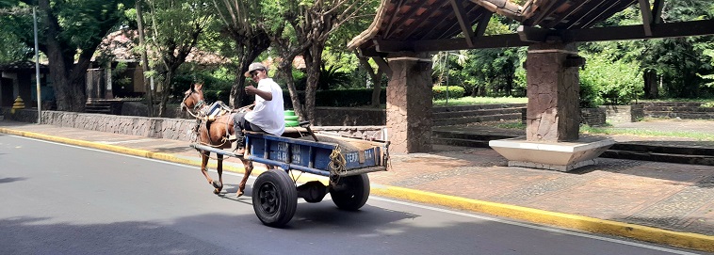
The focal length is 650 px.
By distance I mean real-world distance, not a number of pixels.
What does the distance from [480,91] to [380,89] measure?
53.7 ft

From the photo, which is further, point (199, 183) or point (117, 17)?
point (117, 17)

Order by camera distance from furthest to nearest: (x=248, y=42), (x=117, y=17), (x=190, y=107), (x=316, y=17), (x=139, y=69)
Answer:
1. (x=139, y=69)
2. (x=117, y=17)
3. (x=248, y=42)
4. (x=316, y=17)
5. (x=190, y=107)

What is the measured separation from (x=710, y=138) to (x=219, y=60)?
2258cm

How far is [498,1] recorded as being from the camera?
12078mm

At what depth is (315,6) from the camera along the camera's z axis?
59.3ft

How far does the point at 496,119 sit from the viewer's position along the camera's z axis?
81.0 feet

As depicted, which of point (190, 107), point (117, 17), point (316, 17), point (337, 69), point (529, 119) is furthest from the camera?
point (337, 69)

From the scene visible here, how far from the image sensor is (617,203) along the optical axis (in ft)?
30.5

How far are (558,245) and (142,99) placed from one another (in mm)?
32330

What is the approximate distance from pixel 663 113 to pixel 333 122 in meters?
12.7

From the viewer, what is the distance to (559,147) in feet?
39.4

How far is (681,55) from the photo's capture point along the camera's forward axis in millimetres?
27719

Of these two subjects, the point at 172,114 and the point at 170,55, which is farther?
the point at 172,114

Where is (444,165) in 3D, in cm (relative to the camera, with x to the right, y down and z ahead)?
(182, 79, 1355)

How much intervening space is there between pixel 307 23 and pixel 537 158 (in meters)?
8.57

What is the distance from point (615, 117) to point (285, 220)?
18536mm

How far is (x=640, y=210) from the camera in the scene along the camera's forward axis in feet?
29.0

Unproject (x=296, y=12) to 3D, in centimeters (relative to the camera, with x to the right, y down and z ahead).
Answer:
(-174, -329, 1855)

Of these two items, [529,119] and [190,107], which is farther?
[529,119]

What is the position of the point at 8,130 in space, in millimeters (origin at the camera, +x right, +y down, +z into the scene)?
(-13676, 111, 25484)

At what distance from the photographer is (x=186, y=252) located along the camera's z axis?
22.8 feet

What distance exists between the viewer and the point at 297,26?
62.2 ft
